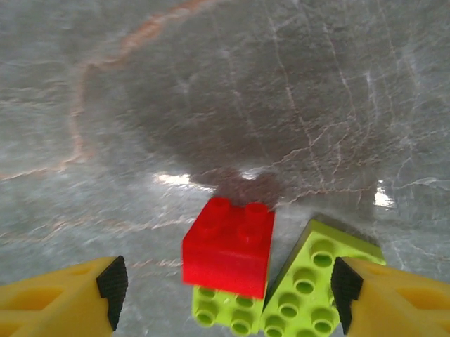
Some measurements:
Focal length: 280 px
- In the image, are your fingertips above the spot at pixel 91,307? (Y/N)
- Y
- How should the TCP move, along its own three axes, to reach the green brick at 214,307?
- 0.006 m to the left, 0.038 m down, 0.014 m forward
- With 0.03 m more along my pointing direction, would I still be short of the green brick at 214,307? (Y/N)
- N
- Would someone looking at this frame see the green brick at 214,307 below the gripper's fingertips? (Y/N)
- Y
